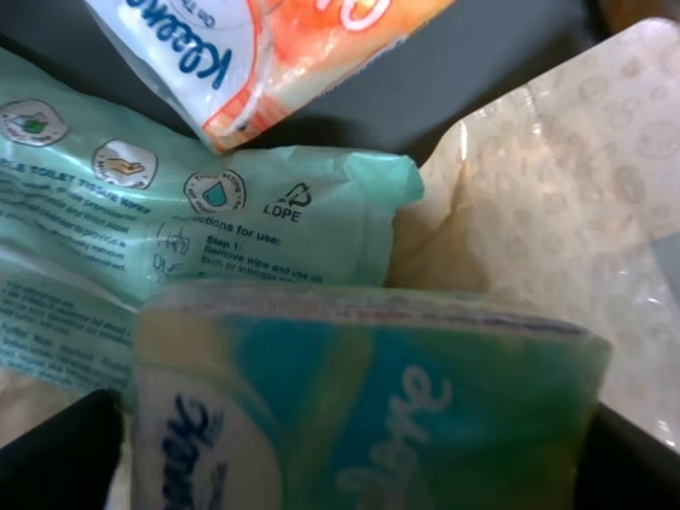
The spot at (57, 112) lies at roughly 3.5 inches from the camera.
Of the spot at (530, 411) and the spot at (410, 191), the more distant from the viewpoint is the spot at (410, 191).
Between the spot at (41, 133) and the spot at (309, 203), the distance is 2.1 inches.
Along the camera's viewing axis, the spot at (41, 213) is 3.5 inches out.
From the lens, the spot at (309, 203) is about 3.7 inches away.
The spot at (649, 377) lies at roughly 4.2 inches from the camera.
